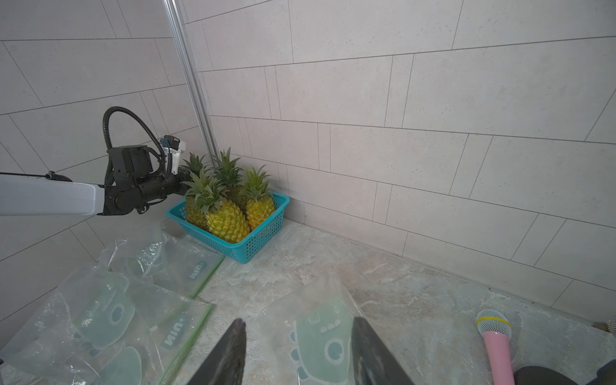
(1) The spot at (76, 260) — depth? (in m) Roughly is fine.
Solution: 0.61 meters.
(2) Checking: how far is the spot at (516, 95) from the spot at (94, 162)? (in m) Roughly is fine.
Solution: 0.95 meters.
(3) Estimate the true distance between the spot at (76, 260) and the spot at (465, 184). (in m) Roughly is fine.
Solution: 1.02 meters.
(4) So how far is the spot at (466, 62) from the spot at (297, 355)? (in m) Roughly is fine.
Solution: 0.59 meters.
